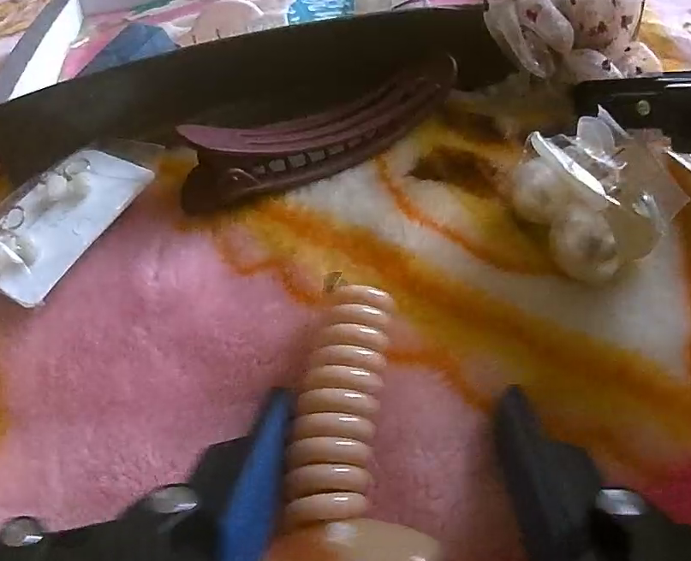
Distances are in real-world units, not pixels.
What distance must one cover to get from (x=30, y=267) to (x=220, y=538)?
0.350 ft

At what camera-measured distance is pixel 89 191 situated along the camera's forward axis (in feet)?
0.510

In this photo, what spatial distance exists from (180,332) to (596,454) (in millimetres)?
107

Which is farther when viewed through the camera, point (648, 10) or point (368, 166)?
point (648, 10)

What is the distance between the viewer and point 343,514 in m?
0.094

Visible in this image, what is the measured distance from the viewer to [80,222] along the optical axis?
149mm

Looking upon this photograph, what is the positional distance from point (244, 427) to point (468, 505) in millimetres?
52

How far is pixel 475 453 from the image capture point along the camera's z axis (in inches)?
4.30

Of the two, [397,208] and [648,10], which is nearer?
[397,208]

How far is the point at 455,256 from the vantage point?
0.146 meters

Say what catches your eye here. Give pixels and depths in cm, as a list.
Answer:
- bagged earring card (52, 226): 14.6 cm
- pearl clip (573, 217): 13.1 cm
- maroon hair comb (309, 140): 17.0 cm
- peach spiral hair clip (339, 405): 10.9 cm

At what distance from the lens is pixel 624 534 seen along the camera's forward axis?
63mm

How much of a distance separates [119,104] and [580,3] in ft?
0.605

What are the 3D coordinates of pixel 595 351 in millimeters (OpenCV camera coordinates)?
(64, 19, 124)

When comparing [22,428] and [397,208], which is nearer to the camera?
[22,428]

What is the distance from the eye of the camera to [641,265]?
14.3 cm

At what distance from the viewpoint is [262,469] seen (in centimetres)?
9.1

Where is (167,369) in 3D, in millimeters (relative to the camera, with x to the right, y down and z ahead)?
(-45, 22, 126)
